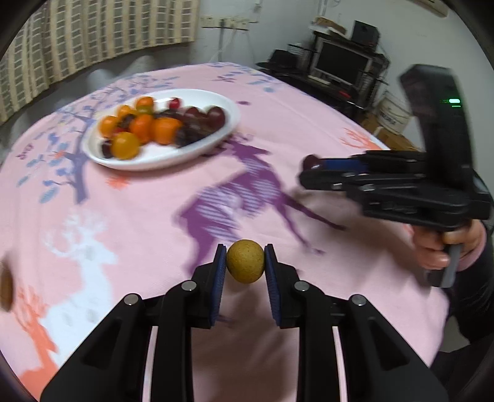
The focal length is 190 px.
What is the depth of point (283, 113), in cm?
35.5
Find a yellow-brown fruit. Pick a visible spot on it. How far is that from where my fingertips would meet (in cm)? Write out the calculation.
Where the fingertips would meet: pixel (243, 253), depth ≈ 13.1 cm
Yellow-brown fruit: pixel (245, 261), depth ≈ 10.5 cm
Forward = object depth - fingertip depth = 10.5 - 13.1 = -2.6 cm
Right of the fingertips ≈ 0.1 cm
Down from the fingertips ≈ -0.2 cm
Total distance = √(forward² + right² + down²) = √((-2.6)² + 0.1² + (-0.2)²) = 2.6 cm
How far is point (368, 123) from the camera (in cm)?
97.8
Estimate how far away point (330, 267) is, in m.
0.169
